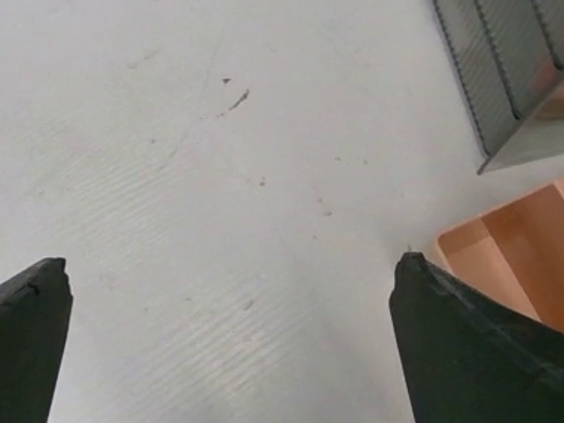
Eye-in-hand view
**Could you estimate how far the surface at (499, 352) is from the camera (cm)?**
9.3 cm

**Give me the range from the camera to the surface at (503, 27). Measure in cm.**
32.8 cm

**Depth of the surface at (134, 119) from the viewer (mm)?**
394 mm

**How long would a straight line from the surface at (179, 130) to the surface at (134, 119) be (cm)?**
2.9 cm

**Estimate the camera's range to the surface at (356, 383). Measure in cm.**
35.2 cm

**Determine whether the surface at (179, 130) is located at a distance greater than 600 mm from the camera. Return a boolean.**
false

